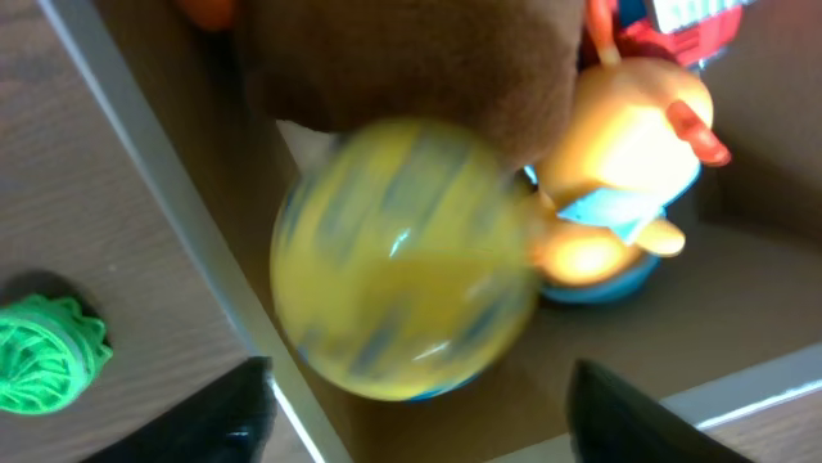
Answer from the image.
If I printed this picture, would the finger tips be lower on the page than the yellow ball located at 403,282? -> Yes.
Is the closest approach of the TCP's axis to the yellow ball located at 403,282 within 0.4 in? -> No.
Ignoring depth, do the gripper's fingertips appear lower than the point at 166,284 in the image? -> Yes.
